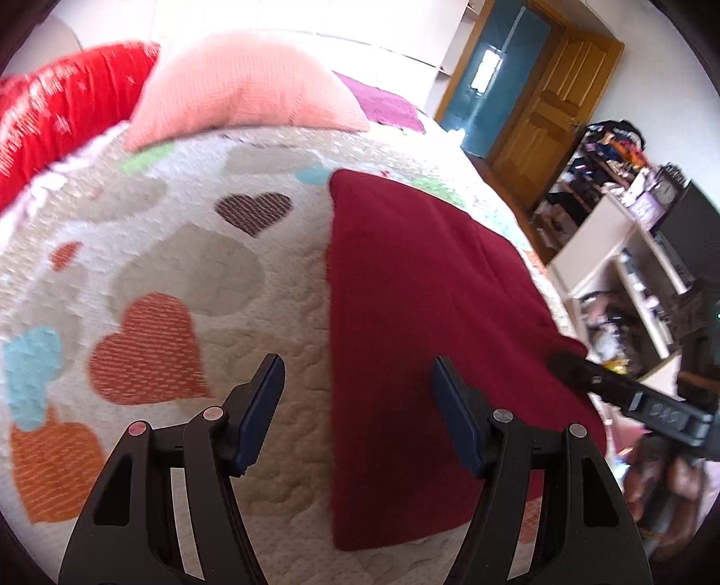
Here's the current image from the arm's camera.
For this image, is point <290, 401> less than 34 cm away from the camera? (yes/no) Yes.
Measure the straight-line distance from the dark red garment seen at <428, 324> to the quilted bed cover seen at <189, 270>. Measure in cm. Round it. 18 cm or so.
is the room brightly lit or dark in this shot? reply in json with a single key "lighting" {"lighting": "bright"}
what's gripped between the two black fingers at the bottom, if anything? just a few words nothing, they're empty
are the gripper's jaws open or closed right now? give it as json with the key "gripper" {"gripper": "open"}
